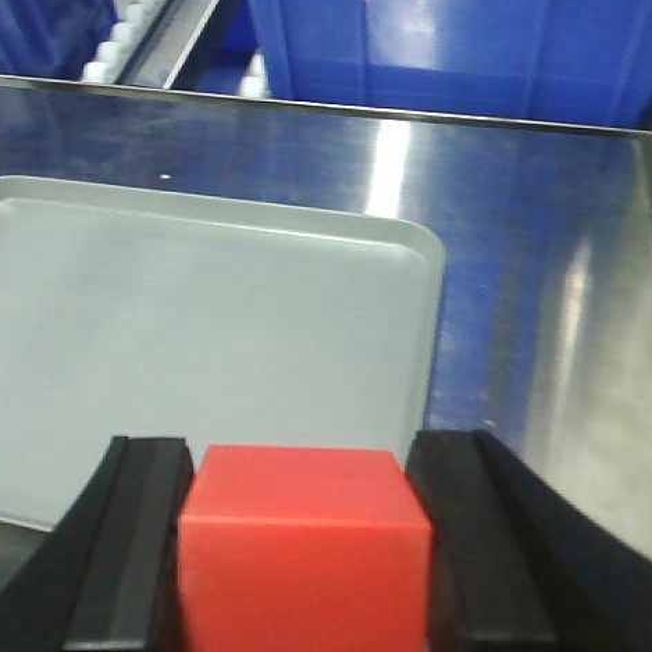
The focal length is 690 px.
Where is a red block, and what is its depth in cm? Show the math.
Position in the image: (306, 541)
Edges: (180, 549), (430, 549)
Size in the image = 430 − 180 = 250 px
True size ≈ 3.1 cm
Distance from the camera = focal length × true size ÷ size in the image = 690 × 3.1 ÷ 250 = 8.6 cm
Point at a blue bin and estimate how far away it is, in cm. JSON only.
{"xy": [553, 53], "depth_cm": 50.1}
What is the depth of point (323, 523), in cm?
8.6
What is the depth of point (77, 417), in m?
0.36
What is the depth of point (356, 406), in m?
0.34
